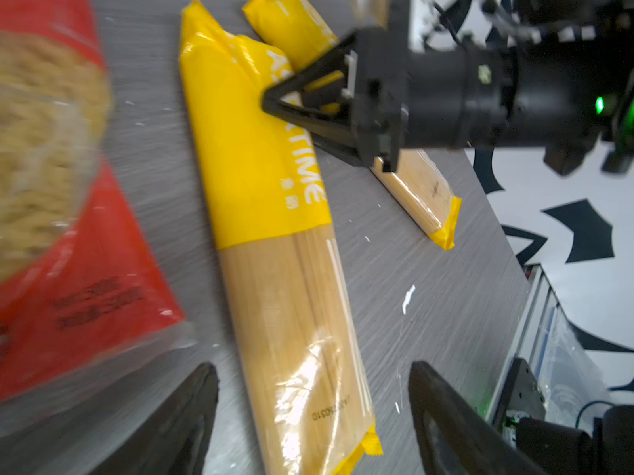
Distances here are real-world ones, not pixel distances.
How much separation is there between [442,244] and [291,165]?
213 mm

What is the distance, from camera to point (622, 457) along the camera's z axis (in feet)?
0.71

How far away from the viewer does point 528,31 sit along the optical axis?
5.63 inches

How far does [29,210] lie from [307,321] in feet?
0.46

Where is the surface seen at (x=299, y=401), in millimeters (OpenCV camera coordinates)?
(-10, 88, 155)

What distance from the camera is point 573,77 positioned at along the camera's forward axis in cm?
13.8

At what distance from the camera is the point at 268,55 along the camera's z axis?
7.62 inches

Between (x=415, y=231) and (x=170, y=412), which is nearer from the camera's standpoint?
(x=170, y=412)

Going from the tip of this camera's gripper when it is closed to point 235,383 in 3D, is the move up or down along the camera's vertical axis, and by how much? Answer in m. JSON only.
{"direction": "down", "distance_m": 0.035}

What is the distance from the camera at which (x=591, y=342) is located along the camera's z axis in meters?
0.50

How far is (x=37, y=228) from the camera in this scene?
0.342 feet

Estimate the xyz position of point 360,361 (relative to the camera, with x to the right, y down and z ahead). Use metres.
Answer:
(0.029, 0.078, 0.182)

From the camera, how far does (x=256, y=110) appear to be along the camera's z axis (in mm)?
176

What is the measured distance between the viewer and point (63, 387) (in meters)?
0.11

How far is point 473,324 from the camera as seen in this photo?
333 mm

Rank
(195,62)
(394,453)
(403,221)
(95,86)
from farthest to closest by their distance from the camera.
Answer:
(403,221)
(394,453)
(195,62)
(95,86)

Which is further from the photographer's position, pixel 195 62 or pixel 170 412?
pixel 195 62

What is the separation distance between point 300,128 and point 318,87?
2.9cm

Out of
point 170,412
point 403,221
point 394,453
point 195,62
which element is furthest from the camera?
point 403,221

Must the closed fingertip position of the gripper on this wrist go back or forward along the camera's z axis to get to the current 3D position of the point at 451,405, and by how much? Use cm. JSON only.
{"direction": "back", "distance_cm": 2.3}

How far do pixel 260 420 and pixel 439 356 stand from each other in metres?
0.20

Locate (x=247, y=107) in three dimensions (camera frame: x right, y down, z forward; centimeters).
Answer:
(-4.7, -8.2, 17.3)

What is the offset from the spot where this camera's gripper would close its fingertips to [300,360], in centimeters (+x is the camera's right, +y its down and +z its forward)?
(-0.7, 2.0, 6.2)

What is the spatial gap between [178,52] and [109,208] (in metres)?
0.13

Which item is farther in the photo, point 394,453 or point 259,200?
point 394,453

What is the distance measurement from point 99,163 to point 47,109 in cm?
2.7

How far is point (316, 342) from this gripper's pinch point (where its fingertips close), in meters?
0.07
